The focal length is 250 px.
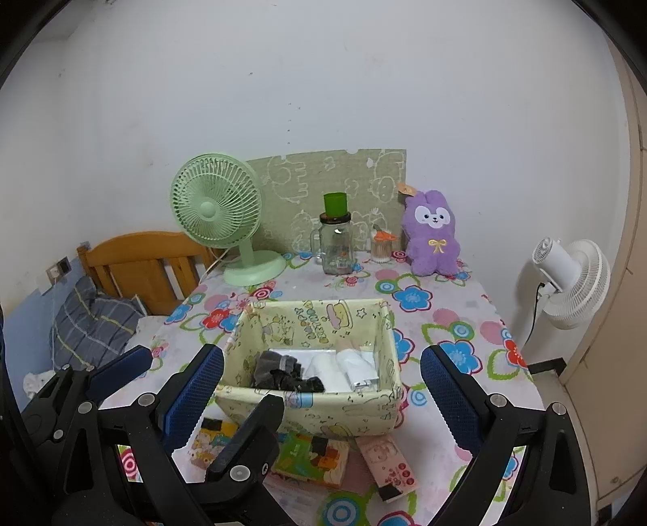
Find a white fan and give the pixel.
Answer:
(570,279)

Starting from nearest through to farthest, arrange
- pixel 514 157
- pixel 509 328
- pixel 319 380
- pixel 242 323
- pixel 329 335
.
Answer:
pixel 319 380 → pixel 242 323 → pixel 329 335 → pixel 514 157 → pixel 509 328

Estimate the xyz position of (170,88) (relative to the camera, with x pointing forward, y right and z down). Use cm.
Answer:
(49.7, -47.3, -58.8)

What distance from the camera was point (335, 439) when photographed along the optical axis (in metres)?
0.253

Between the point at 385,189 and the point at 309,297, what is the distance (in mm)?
348

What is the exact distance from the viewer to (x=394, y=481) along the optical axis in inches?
7.34

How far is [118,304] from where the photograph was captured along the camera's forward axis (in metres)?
0.800

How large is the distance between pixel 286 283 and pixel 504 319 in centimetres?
81.0

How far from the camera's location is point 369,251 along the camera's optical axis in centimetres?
69.5

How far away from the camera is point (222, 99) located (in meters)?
0.526

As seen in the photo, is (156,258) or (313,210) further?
(156,258)

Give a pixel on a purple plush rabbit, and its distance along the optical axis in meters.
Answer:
(433, 235), 0.528 meters

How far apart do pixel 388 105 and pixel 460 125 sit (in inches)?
7.78

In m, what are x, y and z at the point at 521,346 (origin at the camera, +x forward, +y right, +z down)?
(0.624, 0.680, 0.238)

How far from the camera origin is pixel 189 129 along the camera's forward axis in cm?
57.4

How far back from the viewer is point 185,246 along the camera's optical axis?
736 millimetres

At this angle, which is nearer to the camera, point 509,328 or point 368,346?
point 368,346

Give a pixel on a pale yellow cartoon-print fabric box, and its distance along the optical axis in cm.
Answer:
[364, 413], 21.6 cm

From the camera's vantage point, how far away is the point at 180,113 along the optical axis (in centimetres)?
54.7

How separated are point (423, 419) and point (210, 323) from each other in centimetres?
42.7
